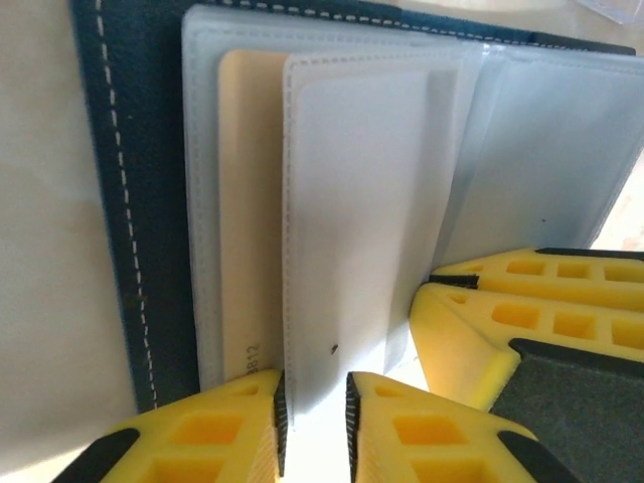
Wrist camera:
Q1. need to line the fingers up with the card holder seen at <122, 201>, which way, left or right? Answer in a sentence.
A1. Relative to the gripper, the card holder seen at <122, 201> is on the left.

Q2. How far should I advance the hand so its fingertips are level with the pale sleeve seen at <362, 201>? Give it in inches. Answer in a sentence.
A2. The fingertips would draw even with the pale sleeve seen at <362, 201> after a forward move of 0.3 inches.

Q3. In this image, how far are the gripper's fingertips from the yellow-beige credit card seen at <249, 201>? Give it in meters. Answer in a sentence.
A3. The separation between the fingertips and the yellow-beige credit card seen at <249, 201> measures 0.050 meters.

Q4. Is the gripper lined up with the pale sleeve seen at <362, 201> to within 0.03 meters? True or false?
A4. False

